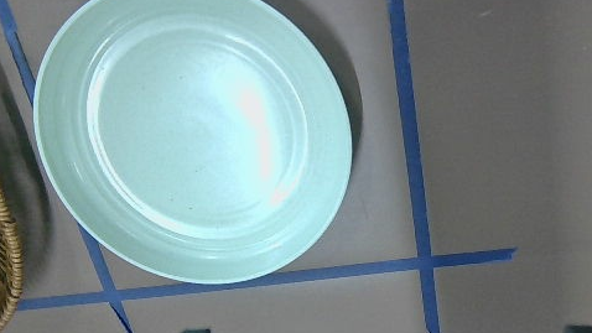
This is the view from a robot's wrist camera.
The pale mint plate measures 0.195 m across.
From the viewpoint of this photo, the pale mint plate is 0.371 m away.
